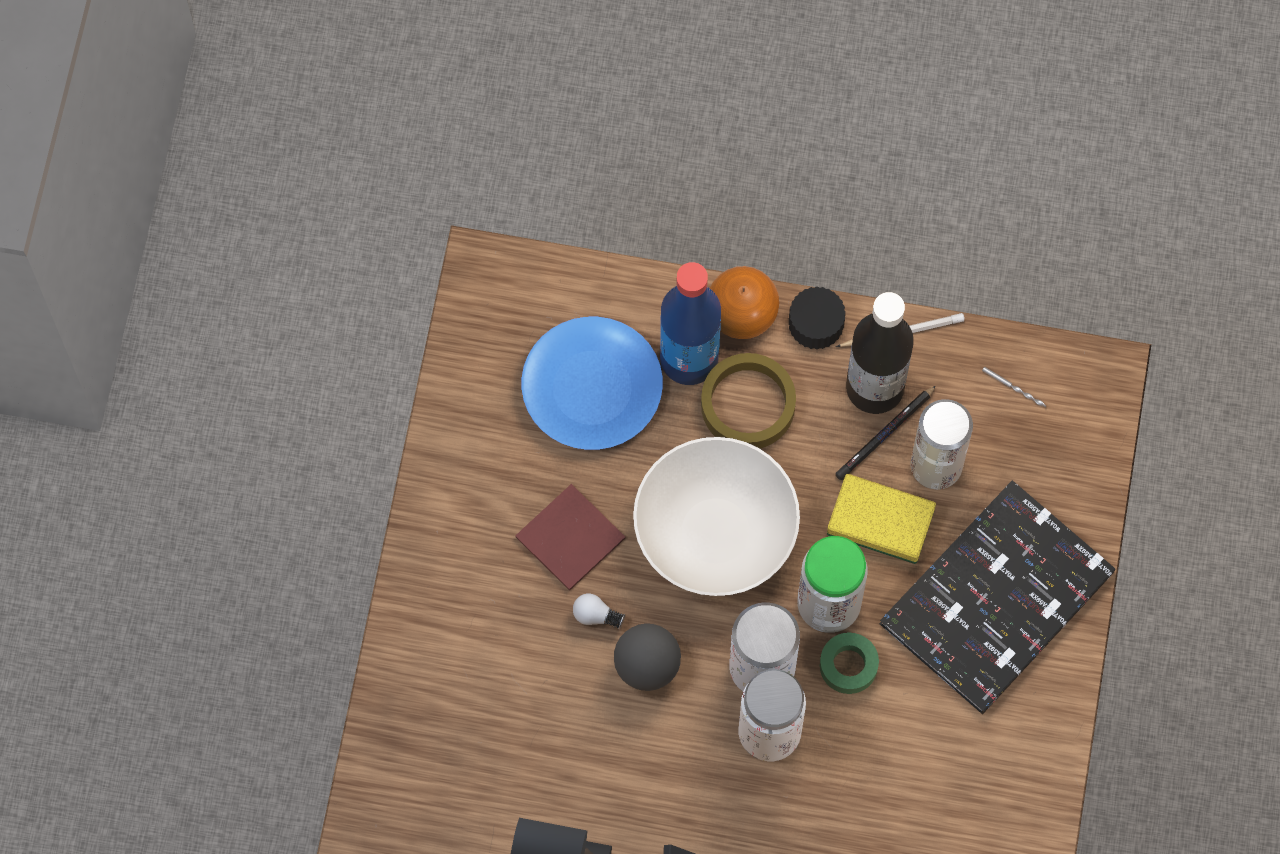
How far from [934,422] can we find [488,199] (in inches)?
50.19

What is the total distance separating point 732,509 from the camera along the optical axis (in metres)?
3.84

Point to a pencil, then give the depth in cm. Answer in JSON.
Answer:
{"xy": [884, 433], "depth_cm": 386.2}

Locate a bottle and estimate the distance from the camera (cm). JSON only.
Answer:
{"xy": [690, 327], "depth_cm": 374.5}

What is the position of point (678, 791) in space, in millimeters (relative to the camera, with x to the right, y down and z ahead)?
(38, 360, 3752)

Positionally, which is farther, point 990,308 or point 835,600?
point 990,308

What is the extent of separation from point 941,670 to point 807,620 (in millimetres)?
142

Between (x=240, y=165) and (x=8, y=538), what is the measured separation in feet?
1.87

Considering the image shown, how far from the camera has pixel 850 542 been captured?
3.69m

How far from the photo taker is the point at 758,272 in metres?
3.87

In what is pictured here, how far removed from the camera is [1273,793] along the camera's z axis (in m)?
4.63

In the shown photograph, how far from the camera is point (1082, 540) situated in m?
3.82

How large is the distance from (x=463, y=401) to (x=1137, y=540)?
117.7cm

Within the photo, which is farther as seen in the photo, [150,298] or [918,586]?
[150,298]

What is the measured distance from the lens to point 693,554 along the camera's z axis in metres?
3.83

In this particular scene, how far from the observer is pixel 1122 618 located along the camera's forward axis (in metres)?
4.70

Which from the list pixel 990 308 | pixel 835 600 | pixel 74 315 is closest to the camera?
pixel 835 600

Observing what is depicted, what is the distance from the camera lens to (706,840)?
3.74 meters

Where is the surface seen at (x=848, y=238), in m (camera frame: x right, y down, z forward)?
(0.267, -0.241, 4.861)
